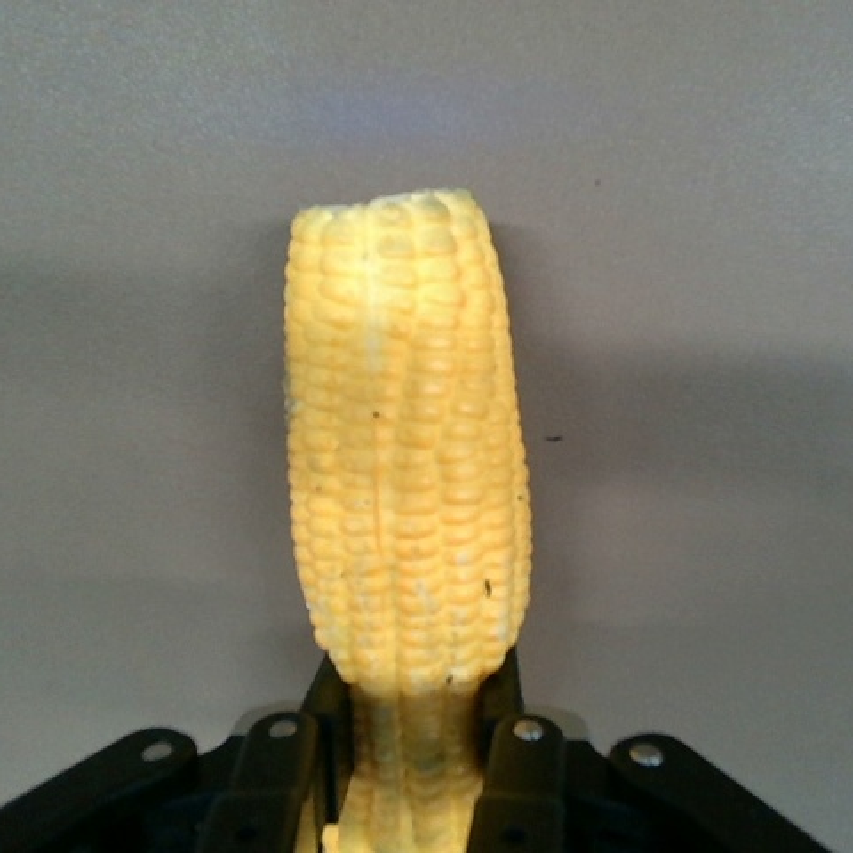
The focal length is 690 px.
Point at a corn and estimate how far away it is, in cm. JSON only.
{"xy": [409, 502], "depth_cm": 11.3}
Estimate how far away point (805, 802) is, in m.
0.195
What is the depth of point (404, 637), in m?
0.118
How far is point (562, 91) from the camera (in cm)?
14.1
